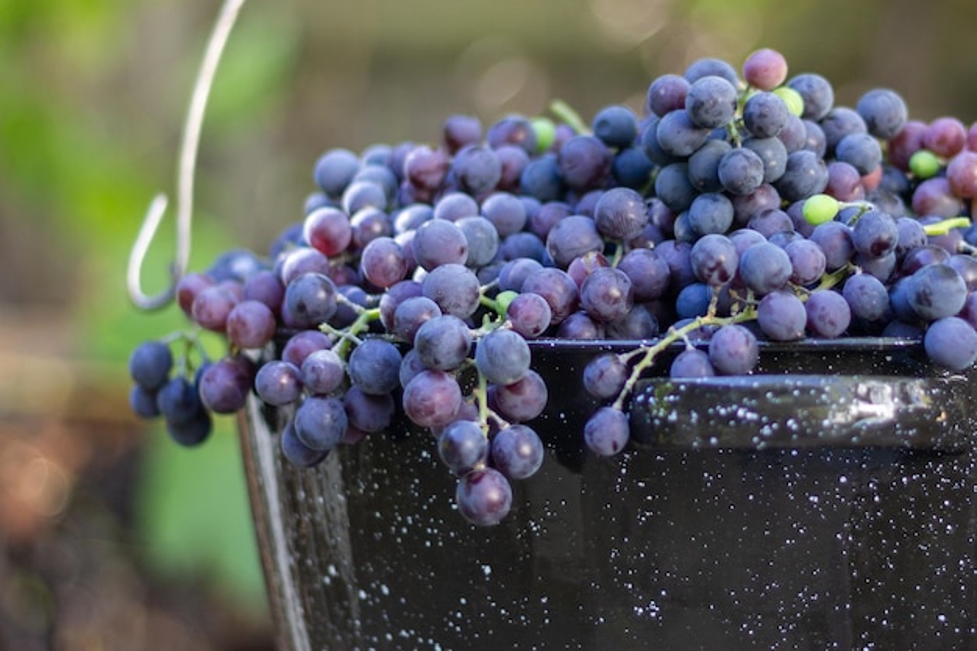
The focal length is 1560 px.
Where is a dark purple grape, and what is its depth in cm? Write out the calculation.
Pixel: (375, 366)
Edges: (373, 337), (376, 394)
Span in pixels = √((376 − 373)² + (394 − 337)²) = 57 px
Real span ≈ 1.5 cm
Distance from the camera = focal length × real span ÷ span in pixels = 1560 × 1.5 ÷ 57 = 41.1 cm
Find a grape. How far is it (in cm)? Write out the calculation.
Pixel: (453, 289)
Edges: (426, 275), (478, 303)
Span in pixels = √((478 − 426)² + (303 − 275)²) = 59 px
Real span ≈ 1.6 cm
Distance from the camera = focal length × real span ÷ span in pixels = 1560 × 1.6 ÷ 59 = 42.3 cm
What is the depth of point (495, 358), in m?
0.397
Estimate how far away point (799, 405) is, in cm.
38.6
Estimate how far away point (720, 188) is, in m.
0.440
